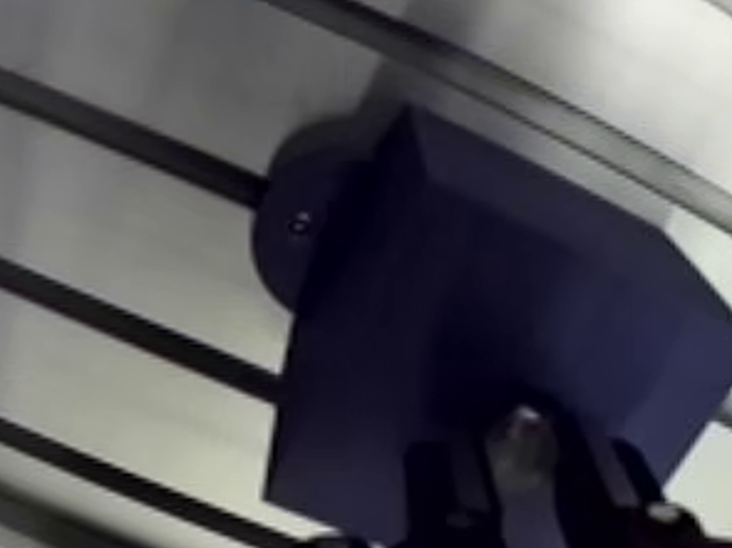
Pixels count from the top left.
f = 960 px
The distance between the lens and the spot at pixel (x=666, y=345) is 0.177 metres.
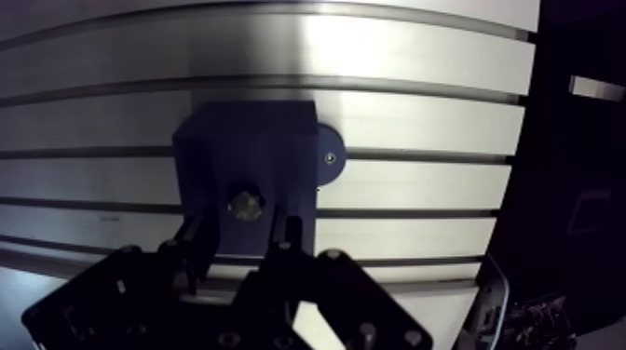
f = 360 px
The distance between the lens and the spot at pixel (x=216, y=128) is 0.173 metres.
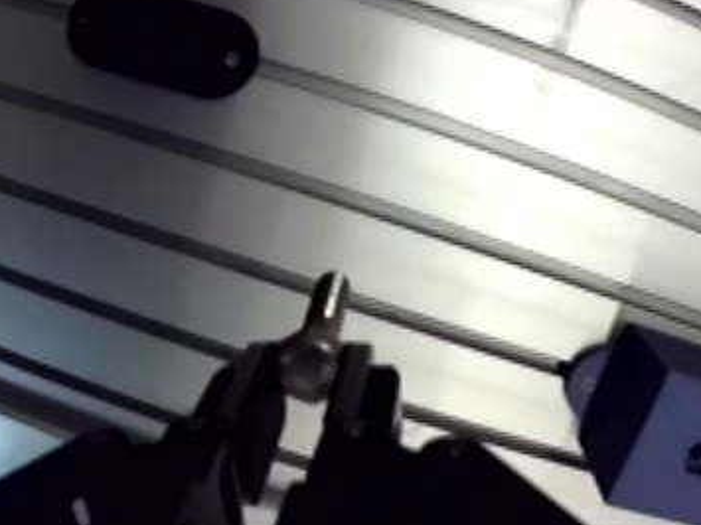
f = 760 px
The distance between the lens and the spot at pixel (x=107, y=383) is 0.416 metres.
